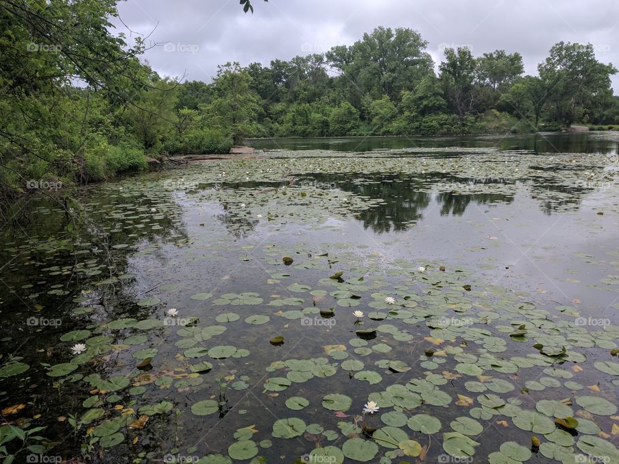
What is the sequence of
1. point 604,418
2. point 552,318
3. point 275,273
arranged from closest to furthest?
1. point 604,418
2. point 552,318
3. point 275,273

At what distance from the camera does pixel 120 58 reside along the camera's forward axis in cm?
304

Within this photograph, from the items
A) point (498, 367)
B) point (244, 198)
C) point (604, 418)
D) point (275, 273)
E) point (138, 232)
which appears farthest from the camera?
point (244, 198)

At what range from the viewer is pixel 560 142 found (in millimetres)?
31690

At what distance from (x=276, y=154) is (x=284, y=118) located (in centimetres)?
4518

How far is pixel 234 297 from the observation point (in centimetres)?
430

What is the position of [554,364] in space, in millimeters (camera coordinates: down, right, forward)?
(1039, 1924, 2945)

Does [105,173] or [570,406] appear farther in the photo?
[105,173]

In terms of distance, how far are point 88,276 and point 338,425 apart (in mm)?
4218

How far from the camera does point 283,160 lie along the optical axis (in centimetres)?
2141

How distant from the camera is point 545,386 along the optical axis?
2709 millimetres

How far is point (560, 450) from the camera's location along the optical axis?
217 centimetres

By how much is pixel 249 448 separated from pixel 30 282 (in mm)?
4300

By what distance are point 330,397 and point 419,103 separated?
60.6 meters

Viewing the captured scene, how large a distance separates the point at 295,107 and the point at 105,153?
55.5 m

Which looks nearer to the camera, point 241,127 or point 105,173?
point 105,173

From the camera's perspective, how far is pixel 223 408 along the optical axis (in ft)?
8.46

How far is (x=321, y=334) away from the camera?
3483 mm

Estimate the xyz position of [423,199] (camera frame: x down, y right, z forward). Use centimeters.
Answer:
(-84, 294, 956)

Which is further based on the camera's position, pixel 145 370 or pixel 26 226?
pixel 26 226

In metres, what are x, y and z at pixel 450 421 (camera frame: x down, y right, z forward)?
(1.22, 0.91, 2.41)

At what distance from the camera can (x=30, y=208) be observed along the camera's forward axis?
991cm

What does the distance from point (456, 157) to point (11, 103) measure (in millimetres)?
19667
